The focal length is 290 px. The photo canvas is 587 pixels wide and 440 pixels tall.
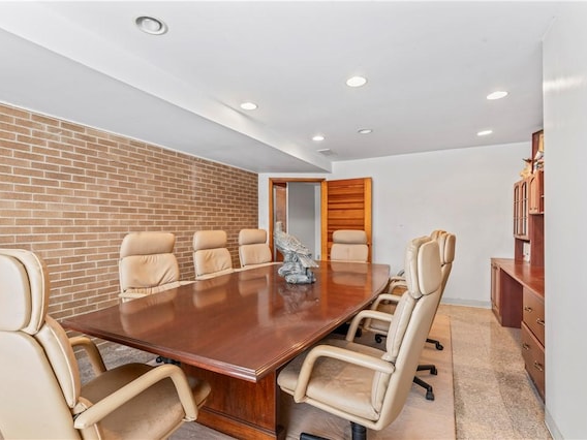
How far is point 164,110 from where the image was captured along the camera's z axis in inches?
94.0

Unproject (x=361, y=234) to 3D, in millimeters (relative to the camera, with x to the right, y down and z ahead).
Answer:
(920, 203, 3961)

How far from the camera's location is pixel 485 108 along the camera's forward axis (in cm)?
283

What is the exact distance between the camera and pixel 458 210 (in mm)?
4367

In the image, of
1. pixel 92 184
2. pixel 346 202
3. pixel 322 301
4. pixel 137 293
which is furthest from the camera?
pixel 346 202

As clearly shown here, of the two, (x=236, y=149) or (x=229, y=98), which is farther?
(x=236, y=149)

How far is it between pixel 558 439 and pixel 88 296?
11.5 feet

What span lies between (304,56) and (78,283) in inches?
106

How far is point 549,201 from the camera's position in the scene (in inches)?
65.5

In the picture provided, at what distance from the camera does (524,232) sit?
133 inches

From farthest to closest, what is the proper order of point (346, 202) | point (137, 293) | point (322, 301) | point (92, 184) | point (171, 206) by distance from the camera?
1. point (346, 202)
2. point (171, 206)
3. point (92, 184)
4. point (137, 293)
5. point (322, 301)

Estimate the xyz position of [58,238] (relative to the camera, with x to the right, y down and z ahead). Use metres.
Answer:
(-2.00, 0.15, 2.52)

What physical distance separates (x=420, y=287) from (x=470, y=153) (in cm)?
398

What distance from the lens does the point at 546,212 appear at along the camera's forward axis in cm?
172

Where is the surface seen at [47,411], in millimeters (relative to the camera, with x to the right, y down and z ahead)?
(-768, 598, 921)

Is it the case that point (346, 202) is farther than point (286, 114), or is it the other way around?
point (346, 202)

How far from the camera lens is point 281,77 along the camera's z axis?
2.23 meters

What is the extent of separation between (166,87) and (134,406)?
204 cm

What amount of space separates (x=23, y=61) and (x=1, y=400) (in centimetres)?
175

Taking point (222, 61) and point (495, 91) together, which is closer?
point (222, 61)

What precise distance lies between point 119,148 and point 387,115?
2.76m

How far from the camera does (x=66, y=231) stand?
8.45ft

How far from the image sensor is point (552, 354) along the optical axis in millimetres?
1620
